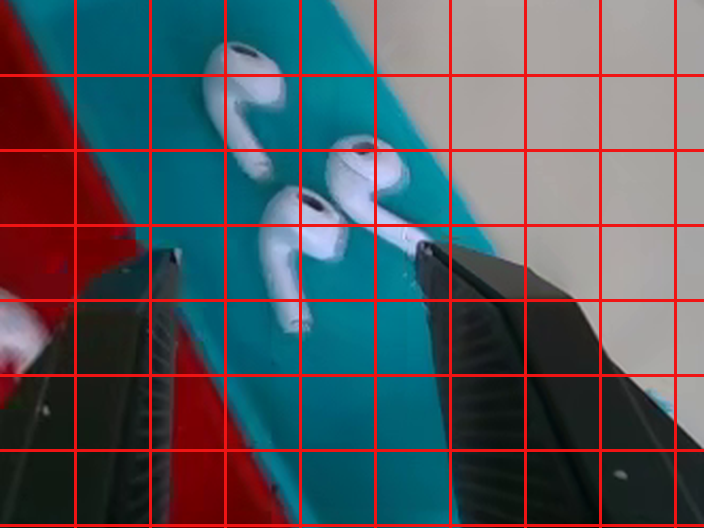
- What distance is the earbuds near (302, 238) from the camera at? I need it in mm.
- 189 mm
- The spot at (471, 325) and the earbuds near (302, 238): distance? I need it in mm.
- 110 mm
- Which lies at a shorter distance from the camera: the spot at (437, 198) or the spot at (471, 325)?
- the spot at (471, 325)
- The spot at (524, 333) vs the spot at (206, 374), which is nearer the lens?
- the spot at (524, 333)
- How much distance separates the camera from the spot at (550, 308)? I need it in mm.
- 77 mm
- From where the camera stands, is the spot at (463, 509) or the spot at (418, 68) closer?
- the spot at (463, 509)
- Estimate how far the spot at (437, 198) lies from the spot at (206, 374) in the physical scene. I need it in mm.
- 70 mm
